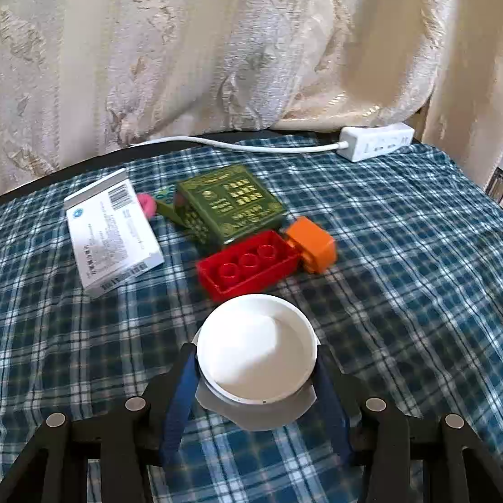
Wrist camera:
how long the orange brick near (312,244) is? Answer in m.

Probably 0.044m.

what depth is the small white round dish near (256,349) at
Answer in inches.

4.5in, roughly.

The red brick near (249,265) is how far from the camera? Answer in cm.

19.4cm from the camera.

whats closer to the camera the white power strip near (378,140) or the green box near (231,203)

That would be the green box.

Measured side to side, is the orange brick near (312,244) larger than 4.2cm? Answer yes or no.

No

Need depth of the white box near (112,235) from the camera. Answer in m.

Depth: 0.189m.

